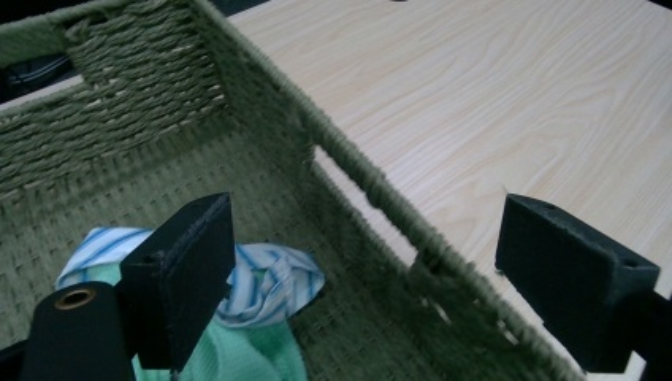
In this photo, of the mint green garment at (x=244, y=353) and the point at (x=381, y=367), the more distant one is the point at (x=381, y=367).
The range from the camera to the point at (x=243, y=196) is 267mm.
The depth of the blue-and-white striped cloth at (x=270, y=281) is 183mm.
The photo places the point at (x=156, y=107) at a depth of 279mm.
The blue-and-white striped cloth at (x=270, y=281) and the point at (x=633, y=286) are 153mm apart.
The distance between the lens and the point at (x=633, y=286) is 62mm.
